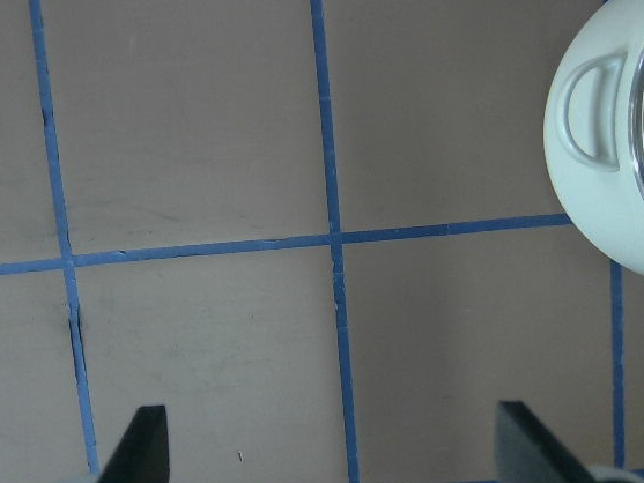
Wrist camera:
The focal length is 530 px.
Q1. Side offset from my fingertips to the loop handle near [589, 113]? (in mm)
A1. Right: 186 millimetres

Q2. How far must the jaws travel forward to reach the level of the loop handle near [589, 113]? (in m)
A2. ~0.199 metres

